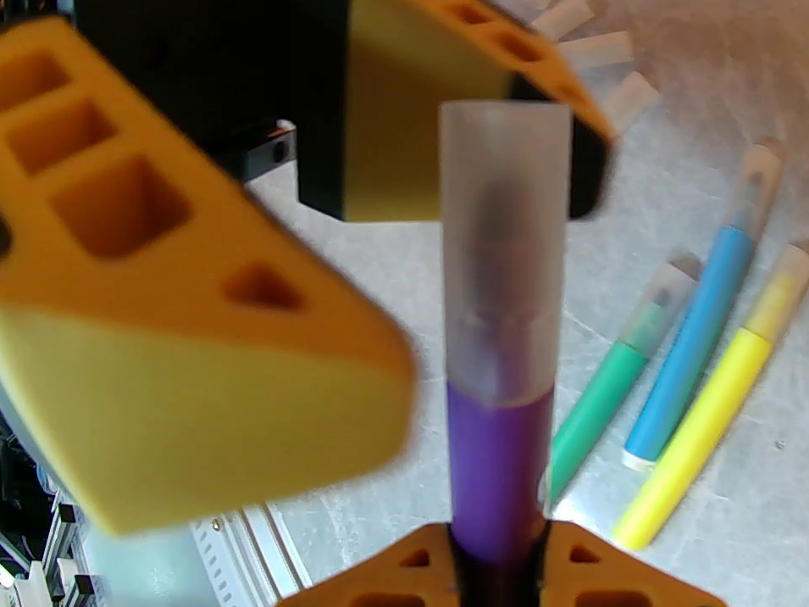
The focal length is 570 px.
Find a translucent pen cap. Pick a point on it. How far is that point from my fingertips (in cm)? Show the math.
Where the fingertips would meet: at (496, 532), depth ≈ 9.0 cm
Translucent pen cap: at (503, 157), depth ≈ 6.2 cm
Ahead = object depth − fingertip depth = 6.2 − 9.0 = -2.8 cm
Right of the fingertips ≈ 0.0 cm
Down from the fingertips ≈ -5.9 cm
Distance = √(ahead² + right² + down²) = √((-2.8)² + 0.0² + (-5.9)²) = 6.5 cm
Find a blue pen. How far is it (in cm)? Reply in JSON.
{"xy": [763, 163], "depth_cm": 21.2}
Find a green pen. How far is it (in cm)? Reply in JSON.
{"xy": [673, 283], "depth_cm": 22.0}
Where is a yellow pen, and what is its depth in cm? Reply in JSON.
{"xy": [714, 409], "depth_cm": 18.7}
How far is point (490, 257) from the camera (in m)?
0.065
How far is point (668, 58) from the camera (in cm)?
25.0
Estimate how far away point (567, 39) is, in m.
0.286
